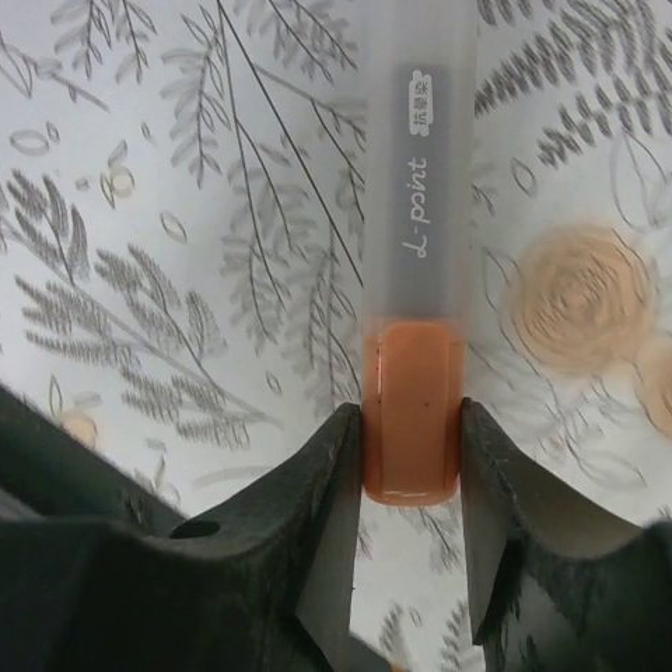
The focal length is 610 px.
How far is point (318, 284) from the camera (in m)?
0.157
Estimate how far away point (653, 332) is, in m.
0.163
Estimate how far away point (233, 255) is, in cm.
15.5
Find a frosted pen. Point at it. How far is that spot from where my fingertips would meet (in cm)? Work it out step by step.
Where the fingertips would meet: pixel (410, 417), depth ~ 14.9 cm
Frosted pen: pixel (422, 28), depth ~ 12.6 cm
Forward = object depth - fingertip depth = 12.6 - 14.9 = -2.3 cm
Right of the fingertips ~ 0.3 cm
Down from the fingertips ~ -8.4 cm
Total distance = sqrt(forward**2 + right**2 + down**2) = sqrt((-2.3)**2 + 0.3**2 + (-8.4)**2) = 8.7 cm
